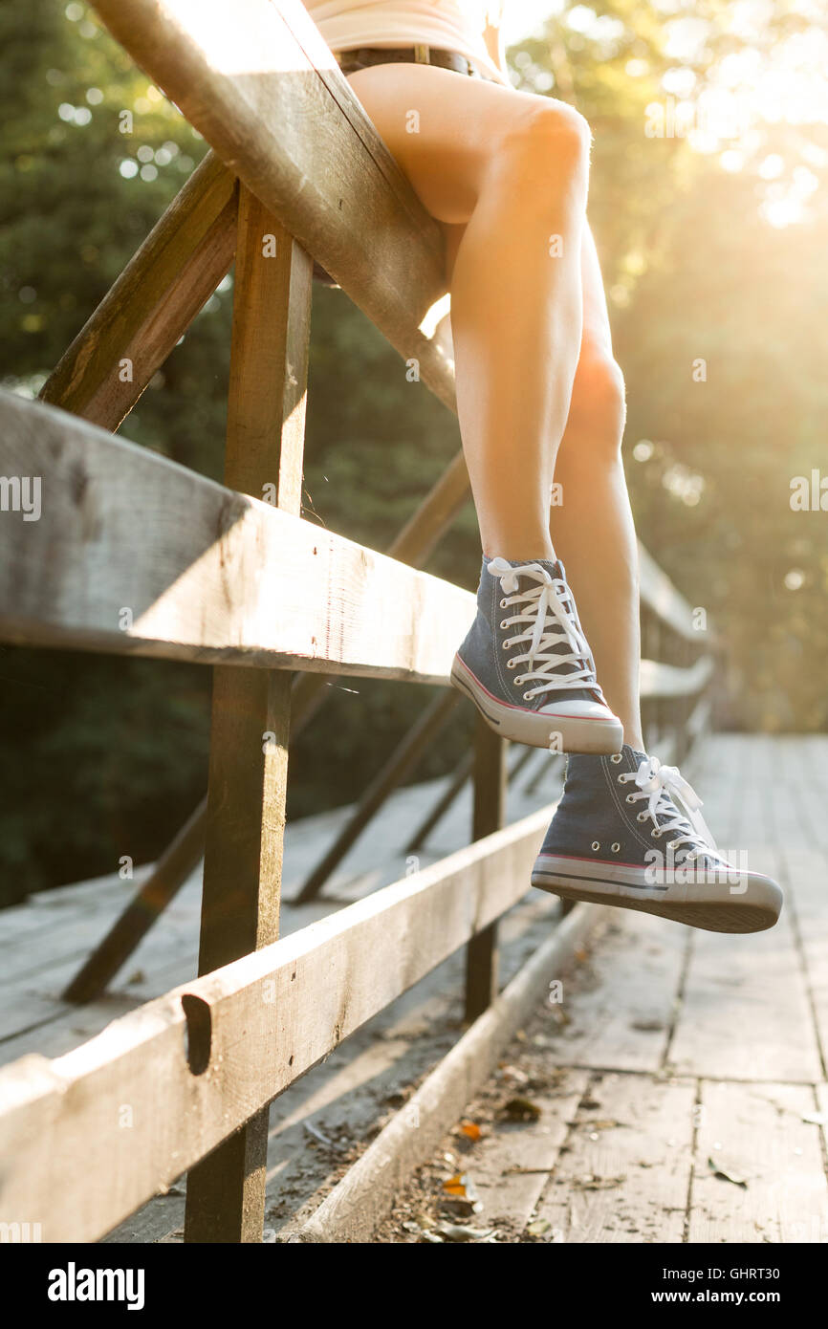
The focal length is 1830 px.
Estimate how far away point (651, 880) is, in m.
1.761
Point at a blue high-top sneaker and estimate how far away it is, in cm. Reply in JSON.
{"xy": [646, 847], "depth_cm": 178.6}
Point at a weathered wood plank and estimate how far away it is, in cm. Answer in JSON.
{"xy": [249, 697], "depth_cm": 154.2}
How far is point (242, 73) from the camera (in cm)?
141.1
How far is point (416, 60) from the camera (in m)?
1.859
